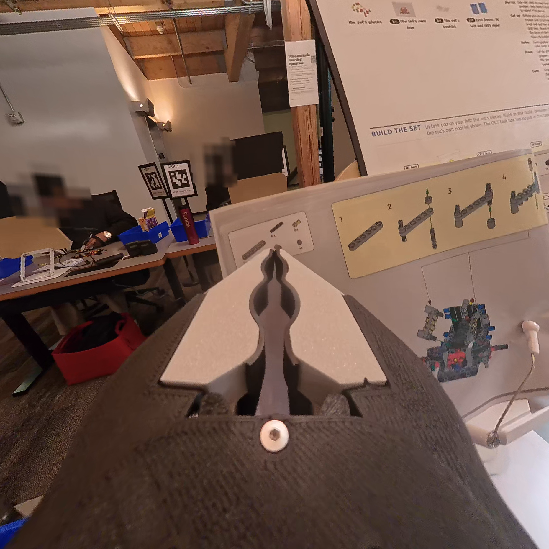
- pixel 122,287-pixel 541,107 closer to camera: Pixel 541,107.
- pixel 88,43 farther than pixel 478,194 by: 285 centimetres.
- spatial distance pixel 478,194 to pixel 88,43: 478 centimetres.
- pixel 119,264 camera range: 132 centimetres.
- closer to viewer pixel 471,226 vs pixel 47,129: Pixel 471,226.
